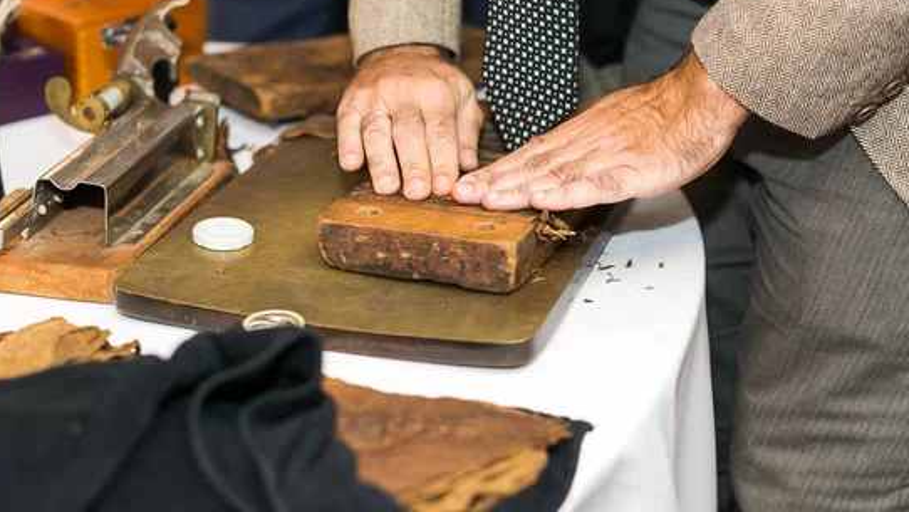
Operator: Please tell me how long the white bottle cap at column 223, row 234 is. Tell me briefly.
Robot: I'd say 0.04 metres.
Operator: Next: the white bottle cap at column 223, row 234 or the wooden block at column 297, row 74, which is closer to the camera? Tell me briefly.
Robot: The white bottle cap sits closer.
Operator: How distant is the cigar cutting machine at column 103, row 177 from the white bottle cap at column 223, row 234? Tell me briefly.
Robot: Estimated: 0.08 metres.
